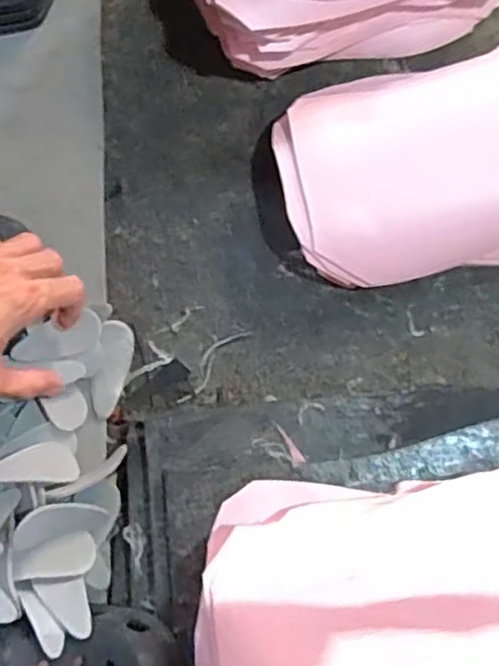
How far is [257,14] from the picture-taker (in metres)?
0.491

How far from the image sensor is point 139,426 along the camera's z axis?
49.0cm

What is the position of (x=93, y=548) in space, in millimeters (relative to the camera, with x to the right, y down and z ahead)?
(-111, 151, 469)

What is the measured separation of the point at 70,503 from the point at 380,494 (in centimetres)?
21.4

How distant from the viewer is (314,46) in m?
0.540

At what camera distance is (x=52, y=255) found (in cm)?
45.1

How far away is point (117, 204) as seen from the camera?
0.549m

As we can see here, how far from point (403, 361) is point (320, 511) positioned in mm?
154

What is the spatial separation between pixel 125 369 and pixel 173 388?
41 millimetres

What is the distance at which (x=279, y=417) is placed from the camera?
1.552ft

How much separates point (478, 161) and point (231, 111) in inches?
8.58

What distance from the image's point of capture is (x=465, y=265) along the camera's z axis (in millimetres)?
539

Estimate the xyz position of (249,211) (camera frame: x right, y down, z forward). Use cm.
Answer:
(0.0, -10.8, 55.2)

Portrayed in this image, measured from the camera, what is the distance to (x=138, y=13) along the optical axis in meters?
0.574

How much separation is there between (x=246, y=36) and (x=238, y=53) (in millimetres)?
23

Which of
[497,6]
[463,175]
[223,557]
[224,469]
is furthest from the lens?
[497,6]

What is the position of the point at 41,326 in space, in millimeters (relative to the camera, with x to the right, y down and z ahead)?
(-160, -5, 488)

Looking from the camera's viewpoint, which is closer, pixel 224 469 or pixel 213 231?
pixel 224 469

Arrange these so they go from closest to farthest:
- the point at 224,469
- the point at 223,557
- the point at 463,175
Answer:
the point at 223,557, the point at 224,469, the point at 463,175

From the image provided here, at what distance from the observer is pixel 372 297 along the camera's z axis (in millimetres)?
537

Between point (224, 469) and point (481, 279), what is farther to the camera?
point (481, 279)

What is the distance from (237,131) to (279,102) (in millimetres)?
47
